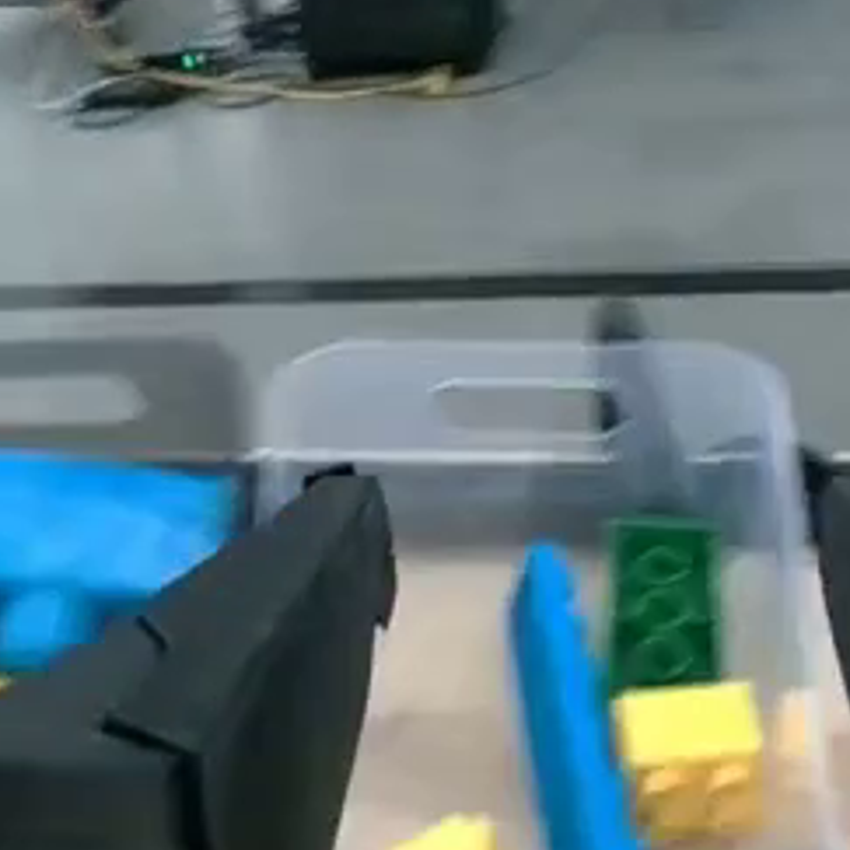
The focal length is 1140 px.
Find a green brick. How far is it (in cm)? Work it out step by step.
Pixel: (662, 624)
Edge pixels: (613, 605), (718, 605)
Apparent size = 718 - 613 = 105 px
Physical size ≈ 2.9 cm
Depth = focal length × physical size / apparent size = 1140 × 2.9 / 105 = 31.5 cm
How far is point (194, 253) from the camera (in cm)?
223.7
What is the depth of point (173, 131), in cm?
268.2
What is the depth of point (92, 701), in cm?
6.3
